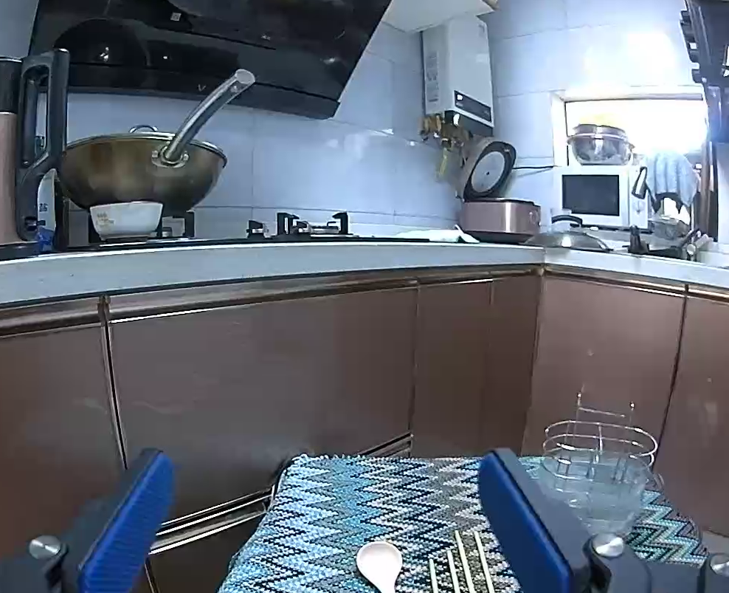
Estimate the distance from the camera to the wok near x=142, y=171. I need it in millimetres.
Answer:
The distance between the lens and the wok near x=142, y=171 is 627 millimeters.
Who is nearer to the camera, the spot at pixel x=71, y=364 or the spot at pixel x=590, y=334?
Answer:
Of the two, the spot at pixel x=71, y=364 and the spot at pixel x=590, y=334, the one nearest the camera is the spot at pixel x=71, y=364.
Where along the depth axis is the spot at pixel x=684, y=379, counting from the camera in millimetres?
Answer:
The camera sees the spot at pixel x=684, y=379 at a depth of 974 millimeters.
Is the spot at pixel x=65, y=264 more than 300 millimeters from where the picture was taken? True or false?
Answer:
true
